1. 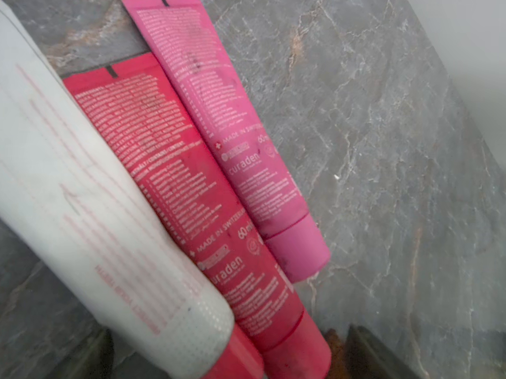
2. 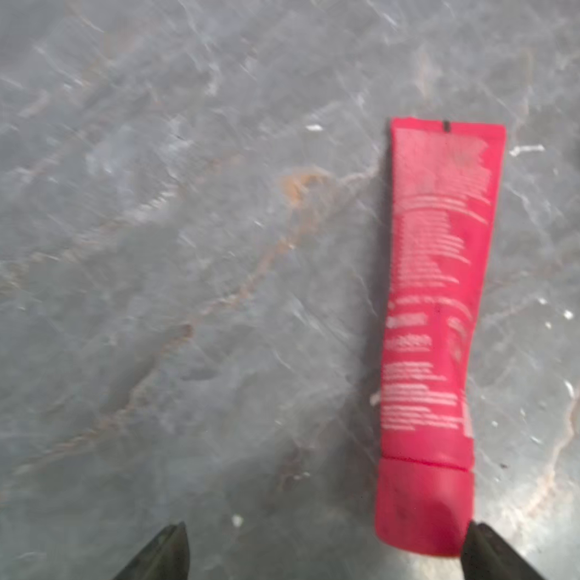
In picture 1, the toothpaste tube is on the left.
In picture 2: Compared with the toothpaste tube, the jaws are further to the left in the image.
